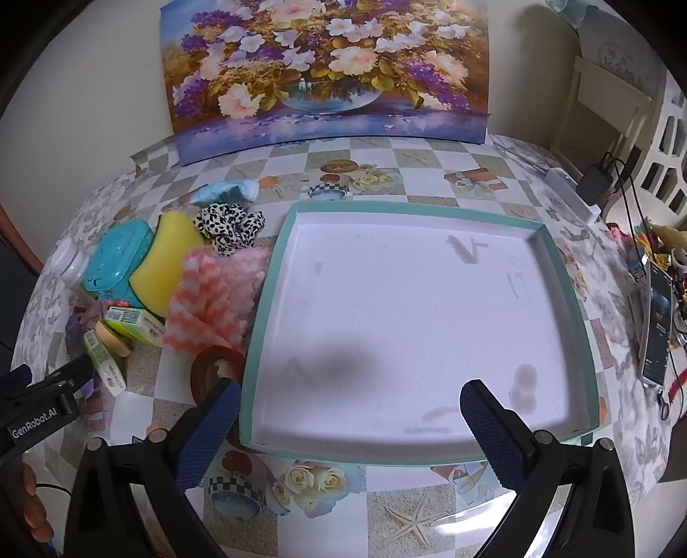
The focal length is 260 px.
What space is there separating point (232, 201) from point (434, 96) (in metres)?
0.371

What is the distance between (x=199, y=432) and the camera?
0.223ft

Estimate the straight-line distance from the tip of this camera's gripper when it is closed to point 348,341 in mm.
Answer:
82

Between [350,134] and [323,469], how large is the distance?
46.5cm

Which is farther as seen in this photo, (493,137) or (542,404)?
(493,137)

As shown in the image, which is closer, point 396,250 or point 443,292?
point 443,292

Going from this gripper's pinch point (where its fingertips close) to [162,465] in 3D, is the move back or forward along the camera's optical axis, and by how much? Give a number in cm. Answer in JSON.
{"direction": "back", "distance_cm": 8.0}

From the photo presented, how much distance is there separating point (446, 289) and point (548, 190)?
0.315 meters

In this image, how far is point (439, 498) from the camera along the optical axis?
0.482 feet

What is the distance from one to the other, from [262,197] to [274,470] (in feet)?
1.015

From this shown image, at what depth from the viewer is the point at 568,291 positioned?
0.201m

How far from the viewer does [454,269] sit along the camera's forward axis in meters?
0.241

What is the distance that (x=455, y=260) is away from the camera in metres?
0.247

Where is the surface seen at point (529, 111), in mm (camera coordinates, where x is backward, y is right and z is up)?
(-368, 407, 430)

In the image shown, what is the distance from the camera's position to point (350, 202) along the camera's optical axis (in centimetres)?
25.7

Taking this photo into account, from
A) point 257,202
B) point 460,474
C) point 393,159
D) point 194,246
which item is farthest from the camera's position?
point 393,159

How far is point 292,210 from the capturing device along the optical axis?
253 mm

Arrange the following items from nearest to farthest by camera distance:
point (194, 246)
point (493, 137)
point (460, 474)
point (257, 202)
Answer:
point (460, 474)
point (194, 246)
point (257, 202)
point (493, 137)

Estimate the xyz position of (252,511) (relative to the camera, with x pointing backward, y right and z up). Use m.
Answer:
(-0.145, -0.074, -0.161)

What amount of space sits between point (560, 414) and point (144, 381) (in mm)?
397

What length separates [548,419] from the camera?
16.4cm

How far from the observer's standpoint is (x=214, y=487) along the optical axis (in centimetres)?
15.4

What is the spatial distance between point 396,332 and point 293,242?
13.7cm

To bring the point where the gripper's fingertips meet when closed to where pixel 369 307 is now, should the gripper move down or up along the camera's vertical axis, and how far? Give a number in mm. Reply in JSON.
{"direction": "up", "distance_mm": 32}

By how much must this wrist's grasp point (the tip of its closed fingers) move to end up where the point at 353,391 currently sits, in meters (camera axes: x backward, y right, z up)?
(-0.062, 0.003, -0.031)

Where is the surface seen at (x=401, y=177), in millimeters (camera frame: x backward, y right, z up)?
(-321, 71, 168)

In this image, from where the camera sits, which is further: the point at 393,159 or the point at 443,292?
the point at 393,159
